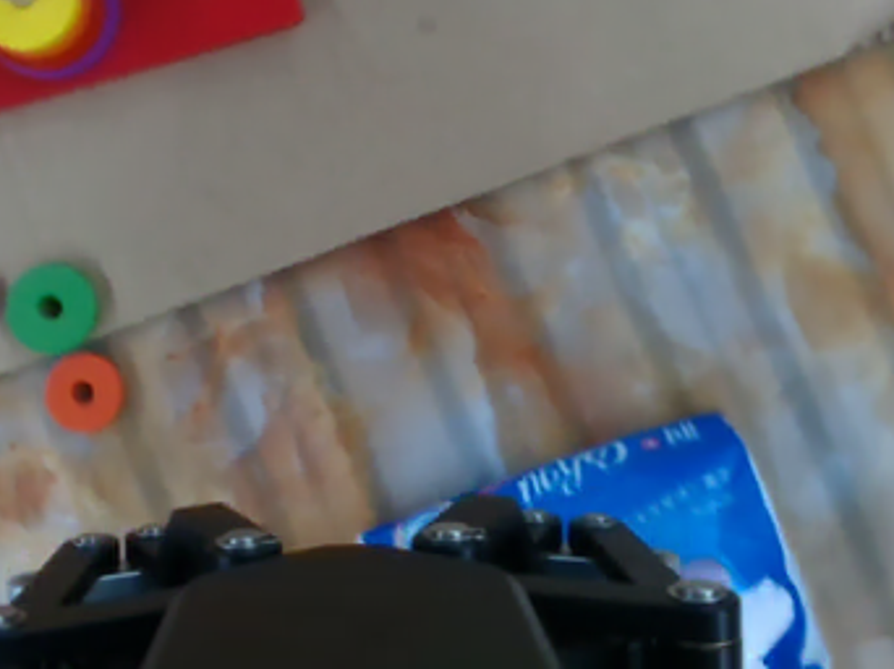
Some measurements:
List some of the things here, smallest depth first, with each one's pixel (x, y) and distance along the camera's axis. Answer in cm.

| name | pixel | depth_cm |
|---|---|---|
| blue plastic packet | [691, 489] | 39.6 |
| green ring | [50, 309] | 45.2 |
| orange ring | [84, 393] | 45.7 |

